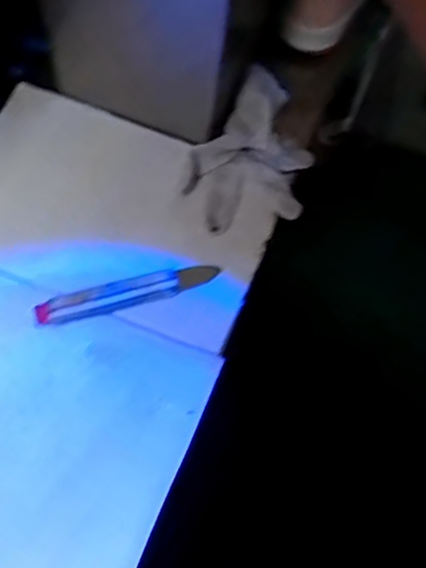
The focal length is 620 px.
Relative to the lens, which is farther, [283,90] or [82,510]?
[283,90]

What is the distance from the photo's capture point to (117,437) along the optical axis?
1.689ft

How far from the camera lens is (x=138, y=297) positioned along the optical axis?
21.65 inches

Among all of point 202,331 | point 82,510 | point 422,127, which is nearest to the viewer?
point 82,510

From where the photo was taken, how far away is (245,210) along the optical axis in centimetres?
58.9

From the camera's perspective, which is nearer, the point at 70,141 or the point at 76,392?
the point at 76,392

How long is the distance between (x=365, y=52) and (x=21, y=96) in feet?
2.271

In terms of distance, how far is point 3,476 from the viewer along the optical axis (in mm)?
486

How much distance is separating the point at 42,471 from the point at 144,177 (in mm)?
287

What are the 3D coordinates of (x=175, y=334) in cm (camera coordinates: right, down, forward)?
(-3.3, 4.5, 55.1)

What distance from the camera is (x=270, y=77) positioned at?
2.092 feet

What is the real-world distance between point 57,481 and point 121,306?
15.7cm

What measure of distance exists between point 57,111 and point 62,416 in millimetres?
302

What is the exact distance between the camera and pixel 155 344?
0.548m

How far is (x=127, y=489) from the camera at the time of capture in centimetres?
49.7

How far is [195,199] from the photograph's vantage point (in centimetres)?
59.1

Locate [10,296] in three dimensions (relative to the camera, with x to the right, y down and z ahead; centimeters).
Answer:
(-18.1, 1.1, 54.5)

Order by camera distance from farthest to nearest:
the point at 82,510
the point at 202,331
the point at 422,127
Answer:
1. the point at 422,127
2. the point at 202,331
3. the point at 82,510

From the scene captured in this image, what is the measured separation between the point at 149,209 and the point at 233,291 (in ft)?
0.406

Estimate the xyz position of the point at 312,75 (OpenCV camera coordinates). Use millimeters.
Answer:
(108, -227, 697)

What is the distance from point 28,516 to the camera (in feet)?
1.574

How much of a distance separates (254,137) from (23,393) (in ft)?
1.050

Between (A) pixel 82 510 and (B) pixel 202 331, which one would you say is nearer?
(A) pixel 82 510
